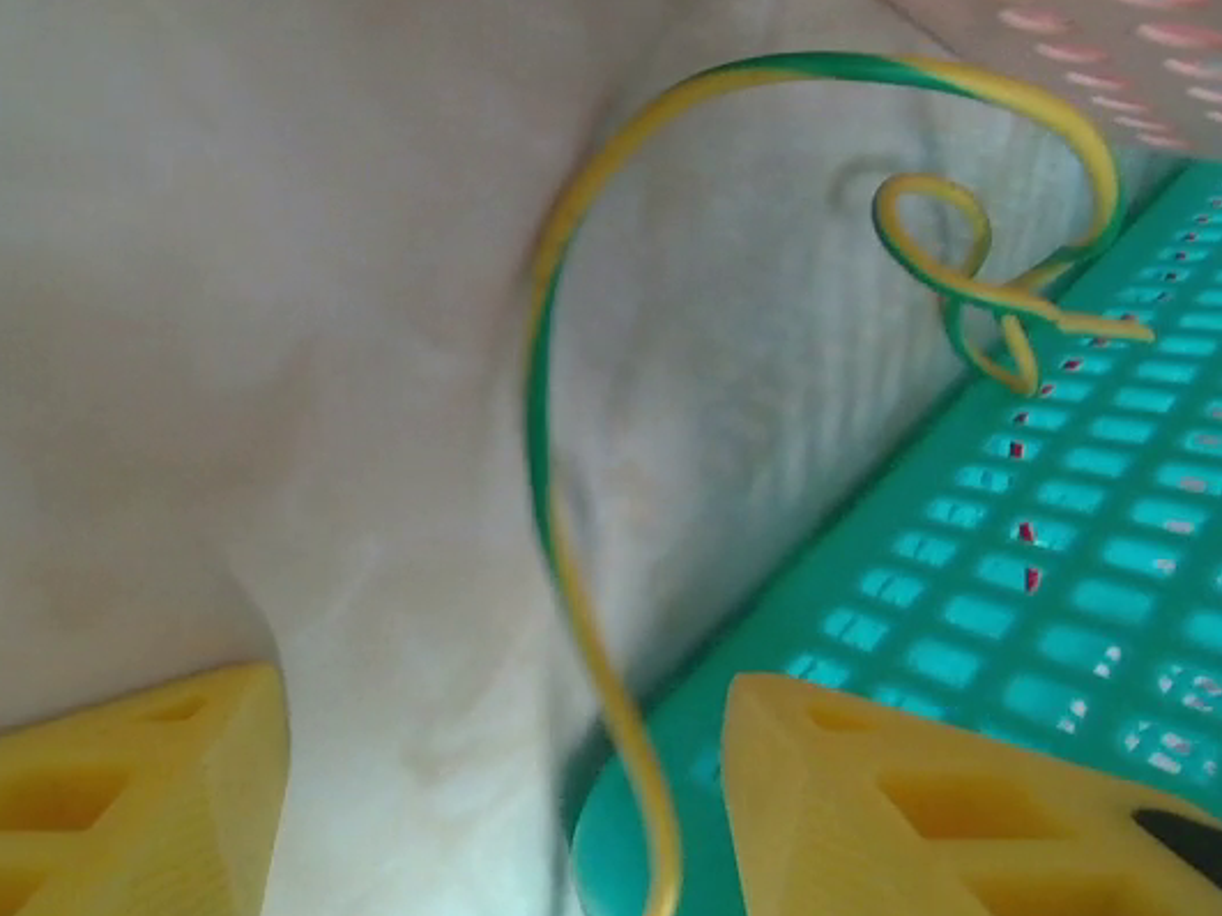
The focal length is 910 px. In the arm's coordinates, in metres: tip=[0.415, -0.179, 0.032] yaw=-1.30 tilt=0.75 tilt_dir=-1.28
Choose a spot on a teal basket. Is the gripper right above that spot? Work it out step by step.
Teal basket: at (1036, 581)
Where the gripper would land: (407, 633)
Offset right in the image ≈ 0.088 m
Offset up in the image ≈ -0.015 m (as if seen from straight overhead; perspective puts the point's pixel above the landing spot)
Image right, in the arm's axes = (cos(yaw), sin(yaw)) = (cos(-1.30), sin(-1.30)) = (0.267, -0.964)
Image up, in the arm's axes = (-sin(yaw), cos(yaw)) = (0.964, 0.267)
Move = offset right * image right + offset up * image up = 0.088 * (0.267, -0.964) + (-0.015) * (0.964, 0.267) = (0.009, -0.089) m
New position = tip + move = (0.415, -0.179) + (0.009, -0.089) = (0.424, -0.268) m
Length of the move = sqrt(0.009^2 + (-0.089)^2) = 0.089 m
Lined up (within 0.02 m)? 0.089 >= 0.02, so no
